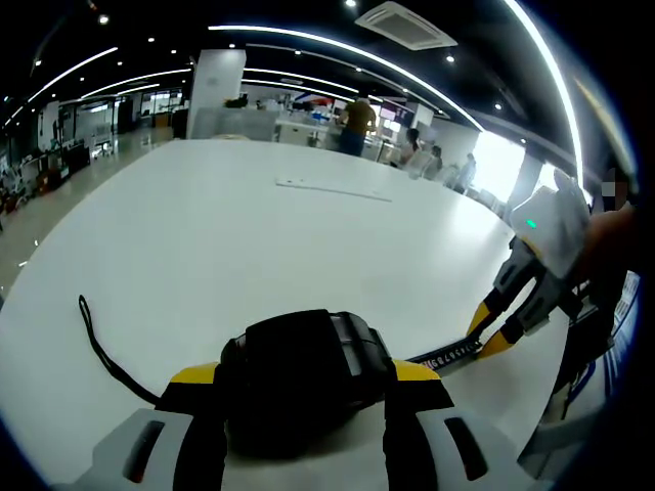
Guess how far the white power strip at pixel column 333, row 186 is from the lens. About 0.506 metres
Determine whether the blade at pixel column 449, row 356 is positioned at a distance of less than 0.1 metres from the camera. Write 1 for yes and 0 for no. 0
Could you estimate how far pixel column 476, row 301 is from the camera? About 0.271 metres
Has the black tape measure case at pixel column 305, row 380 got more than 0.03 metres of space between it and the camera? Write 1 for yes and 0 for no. 1
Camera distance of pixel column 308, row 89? About 4.553 metres
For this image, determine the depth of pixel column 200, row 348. About 0.139 metres
